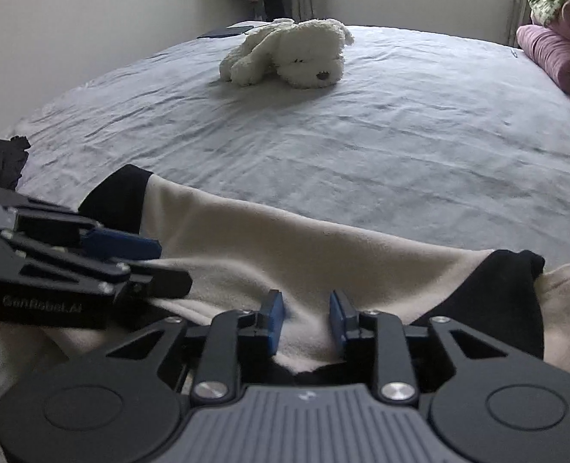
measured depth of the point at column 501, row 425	4 centimeters
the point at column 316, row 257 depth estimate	19 centimeters
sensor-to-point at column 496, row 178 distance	26 centimeters
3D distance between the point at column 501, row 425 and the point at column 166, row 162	37 centimeters
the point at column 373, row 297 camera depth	16 centimeters
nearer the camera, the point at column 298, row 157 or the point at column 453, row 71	the point at column 298, row 157
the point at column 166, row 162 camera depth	34 centimeters
